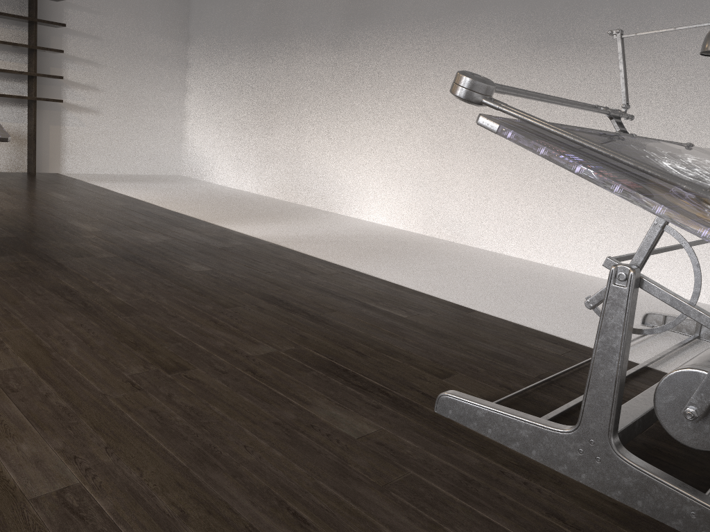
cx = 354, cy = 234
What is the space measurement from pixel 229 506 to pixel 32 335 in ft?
4.08

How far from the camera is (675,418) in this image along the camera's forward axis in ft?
4.94

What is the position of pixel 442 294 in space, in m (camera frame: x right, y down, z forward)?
(0.48, 0.33, 3.35)

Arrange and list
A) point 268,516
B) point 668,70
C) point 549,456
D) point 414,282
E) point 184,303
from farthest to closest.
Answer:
point 668,70 > point 414,282 > point 184,303 > point 549,456 > point 268,516

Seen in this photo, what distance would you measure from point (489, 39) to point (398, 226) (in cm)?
174

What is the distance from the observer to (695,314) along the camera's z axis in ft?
4.63

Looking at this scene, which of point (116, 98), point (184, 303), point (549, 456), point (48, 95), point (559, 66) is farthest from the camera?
point (116, 98)

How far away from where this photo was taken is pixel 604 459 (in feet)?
5.06

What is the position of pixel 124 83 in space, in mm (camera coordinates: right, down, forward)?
(-2754, -1799, 7335)

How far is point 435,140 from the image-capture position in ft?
16.8

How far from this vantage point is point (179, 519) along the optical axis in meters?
1.30

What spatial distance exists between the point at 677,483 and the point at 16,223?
4.04 m

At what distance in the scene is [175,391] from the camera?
74.1 inches

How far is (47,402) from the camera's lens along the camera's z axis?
173cm

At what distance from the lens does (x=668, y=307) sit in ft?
11.7

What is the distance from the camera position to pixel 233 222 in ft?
16.2

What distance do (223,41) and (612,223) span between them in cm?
502

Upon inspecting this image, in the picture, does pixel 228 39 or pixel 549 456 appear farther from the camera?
pixel 228 39

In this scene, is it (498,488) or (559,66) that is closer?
(498,488)

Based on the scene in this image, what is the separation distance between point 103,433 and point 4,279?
1590mm

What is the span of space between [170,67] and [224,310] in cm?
584

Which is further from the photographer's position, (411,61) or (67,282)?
(411,61)

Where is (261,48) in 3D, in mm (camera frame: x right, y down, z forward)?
(-1029, -2037, 6725)
